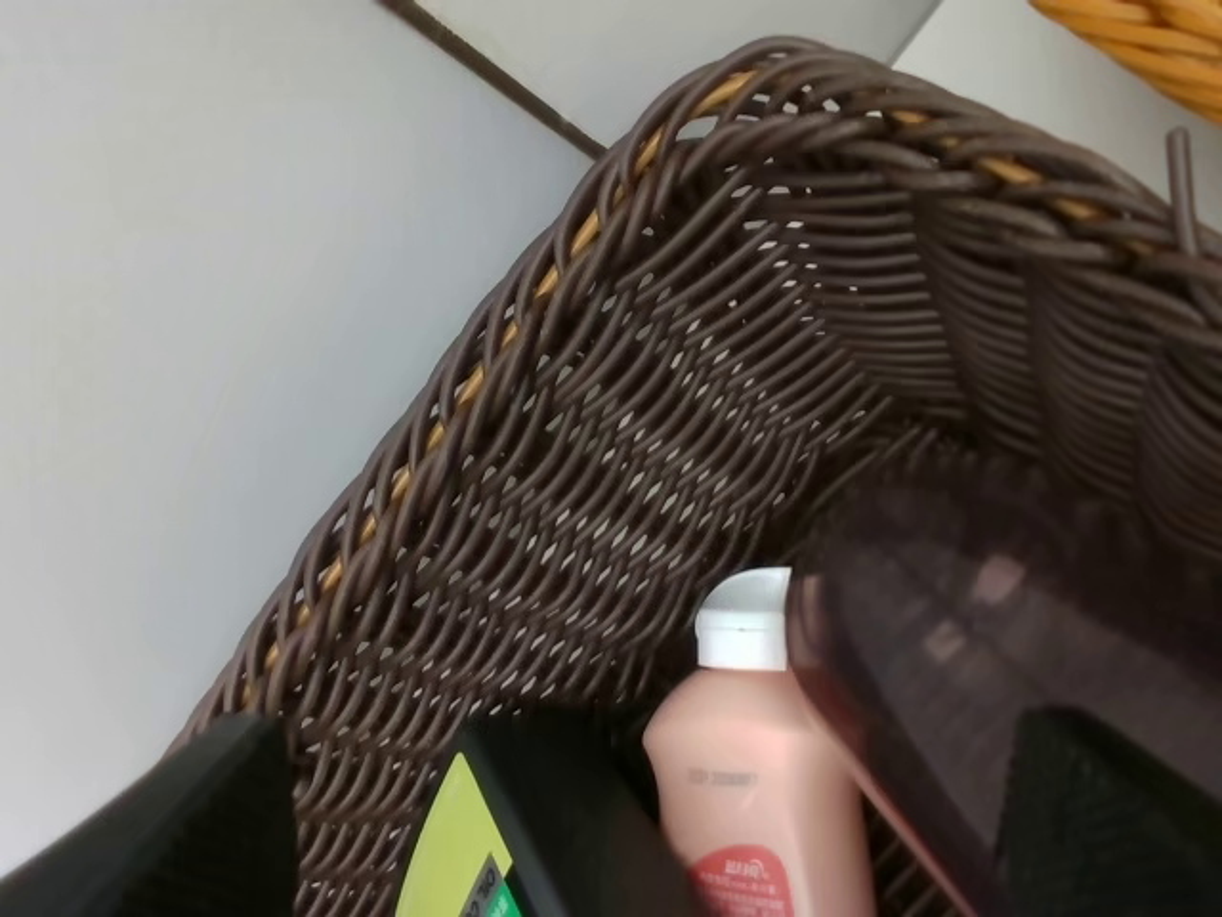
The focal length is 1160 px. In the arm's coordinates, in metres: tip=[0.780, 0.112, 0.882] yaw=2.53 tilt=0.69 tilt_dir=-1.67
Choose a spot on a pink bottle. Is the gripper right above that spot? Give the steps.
Pink bottle: pixel (755, 803)
Spot straight below the gripper: (851, 716)
Offset right in the image ≈ -0.019 m
Offset up in the image ≈ -0.017 m
Image right, in the arm's axes = (cos(yaw), sin(yaw)) = (cos(2.53), sin(2.53)) = (-0.819, 0.574)
Image up, in the arm's axes = (-sin(yaw), cos(yaw)) = (-0.574, -0.819)
Move = offset right × image right + offset up × image up = -0.019 × (-0.819, 0.574) + (-0.017) × (-0.574, -0.819) = (0.025, 0.003) m
Target = tip + move = (0.780, 0.112) + (0.025, 0.003) = (0.805, 0.115) m
Distance to move = √(0.025² + 0.003²) = 0.025 m
Lined up (within 0.02 m)? 0.025 ≥ 0.02, so no
